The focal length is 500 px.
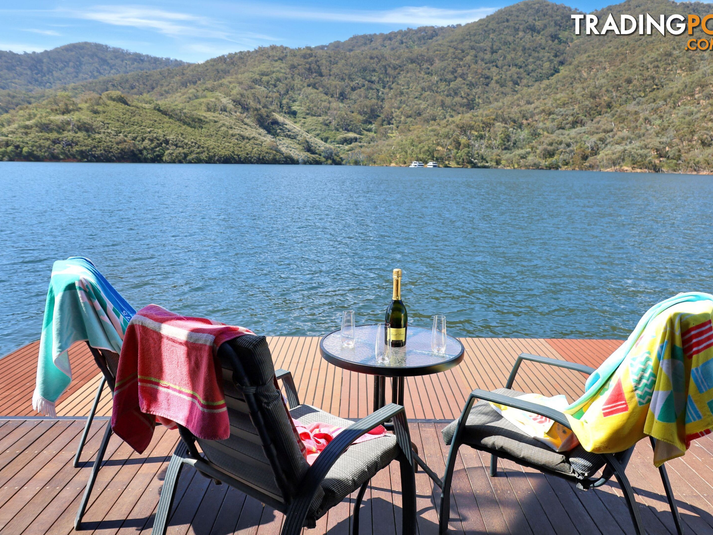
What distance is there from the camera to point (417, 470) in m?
2.36

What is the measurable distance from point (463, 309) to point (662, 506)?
20.7 feet

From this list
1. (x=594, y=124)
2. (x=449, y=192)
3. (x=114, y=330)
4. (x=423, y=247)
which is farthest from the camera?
(x=594, y=124)

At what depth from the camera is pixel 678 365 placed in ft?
4.74

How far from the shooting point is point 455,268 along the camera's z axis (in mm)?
11277

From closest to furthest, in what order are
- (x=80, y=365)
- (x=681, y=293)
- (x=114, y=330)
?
(x=681, y=293), (x=114, y=330), (x=80, y=365)

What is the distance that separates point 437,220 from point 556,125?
67.2m

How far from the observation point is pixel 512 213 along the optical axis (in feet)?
68.7

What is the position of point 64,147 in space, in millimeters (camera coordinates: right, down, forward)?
(-36417, -14959, 63413)

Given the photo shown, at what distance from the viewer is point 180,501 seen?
6.80ft

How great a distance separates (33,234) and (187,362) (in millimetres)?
15880

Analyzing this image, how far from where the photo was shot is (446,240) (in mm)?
14639

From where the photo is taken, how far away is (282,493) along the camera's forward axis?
134cm

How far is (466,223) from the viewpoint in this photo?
59.9 feet

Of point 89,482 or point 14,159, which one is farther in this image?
point 14,159

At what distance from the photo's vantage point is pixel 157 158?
69.0 metres

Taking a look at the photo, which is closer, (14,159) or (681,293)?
(681,293)

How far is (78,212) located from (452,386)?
19.2 m

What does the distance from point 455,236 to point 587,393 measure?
1387 centimetres

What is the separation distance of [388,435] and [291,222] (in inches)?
647

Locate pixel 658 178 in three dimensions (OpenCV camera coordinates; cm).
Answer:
(2768, -816, 4593)

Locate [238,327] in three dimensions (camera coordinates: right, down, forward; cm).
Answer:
(-29, 15, 126)

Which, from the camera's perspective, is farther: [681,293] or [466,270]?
[466,270]
